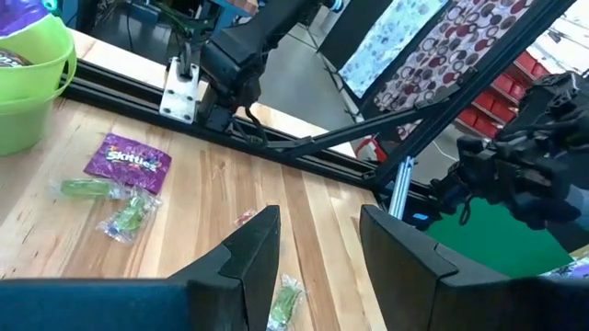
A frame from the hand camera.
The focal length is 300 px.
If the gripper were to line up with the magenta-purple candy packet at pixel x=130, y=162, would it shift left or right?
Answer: left
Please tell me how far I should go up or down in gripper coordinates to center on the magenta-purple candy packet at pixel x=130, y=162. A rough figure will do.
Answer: 6 cm down
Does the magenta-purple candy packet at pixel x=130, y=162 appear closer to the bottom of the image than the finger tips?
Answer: no
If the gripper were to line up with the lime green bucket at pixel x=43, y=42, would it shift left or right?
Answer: left
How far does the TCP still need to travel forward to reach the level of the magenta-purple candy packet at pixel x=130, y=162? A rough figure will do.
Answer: 25 cm
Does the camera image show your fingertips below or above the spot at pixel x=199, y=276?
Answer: above
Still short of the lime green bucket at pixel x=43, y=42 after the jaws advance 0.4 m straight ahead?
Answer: no
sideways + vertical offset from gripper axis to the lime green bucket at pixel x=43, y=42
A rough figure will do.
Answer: 28 cm left and 7 cm up
